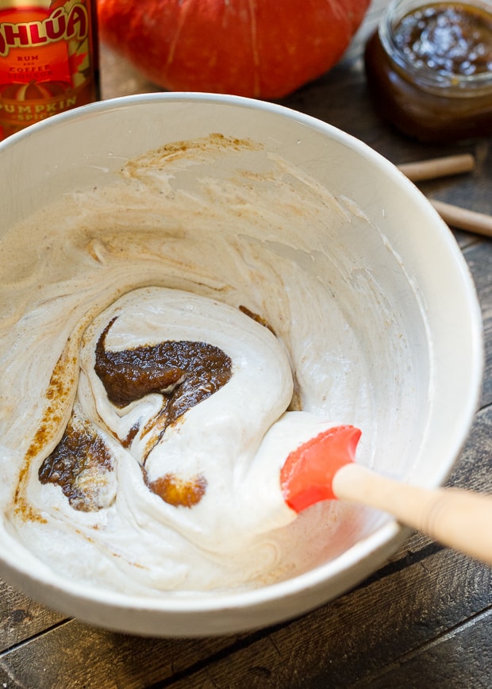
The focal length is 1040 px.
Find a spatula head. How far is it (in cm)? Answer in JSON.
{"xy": [317, 466], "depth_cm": 48.9}
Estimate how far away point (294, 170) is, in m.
0.556
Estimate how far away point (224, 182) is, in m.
0.584
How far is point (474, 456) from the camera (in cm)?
57.0
